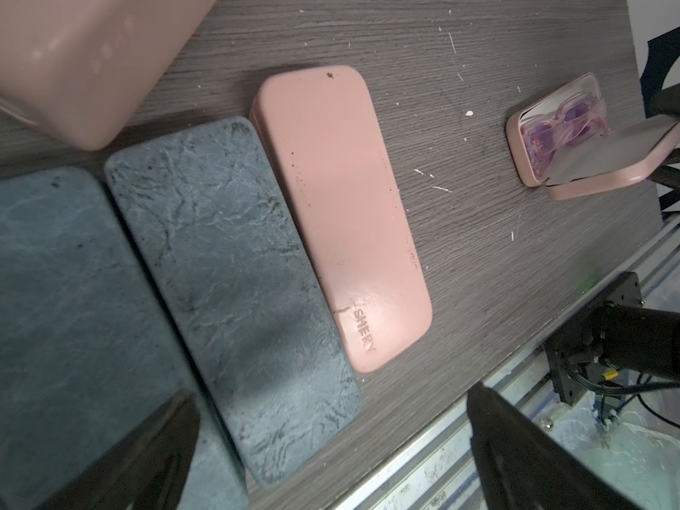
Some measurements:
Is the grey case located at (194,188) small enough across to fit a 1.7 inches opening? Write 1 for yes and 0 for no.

0

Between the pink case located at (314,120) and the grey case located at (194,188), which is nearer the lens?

The grey case.

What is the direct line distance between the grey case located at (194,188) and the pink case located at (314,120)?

2.7 inches.

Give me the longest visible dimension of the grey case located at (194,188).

6.1 inches.

